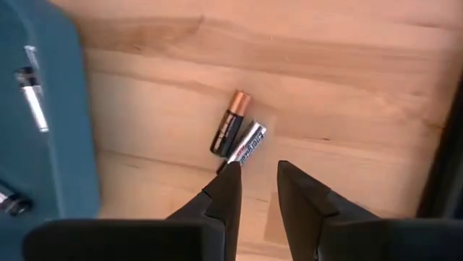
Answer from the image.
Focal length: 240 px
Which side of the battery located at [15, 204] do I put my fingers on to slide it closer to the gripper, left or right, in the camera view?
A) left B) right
A)
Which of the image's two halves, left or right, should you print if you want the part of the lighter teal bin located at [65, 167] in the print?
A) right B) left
B)
